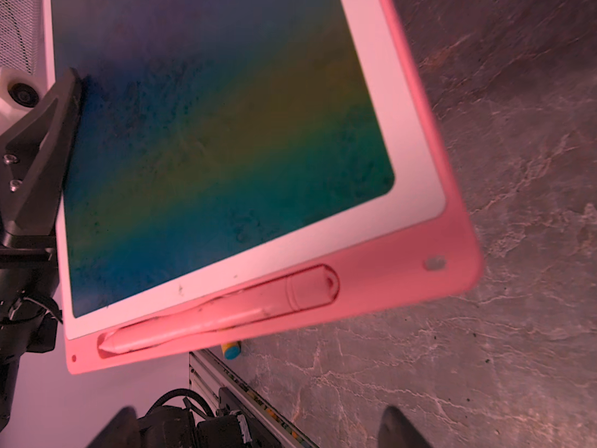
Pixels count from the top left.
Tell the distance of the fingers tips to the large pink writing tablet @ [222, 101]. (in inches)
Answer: 3.7 inches
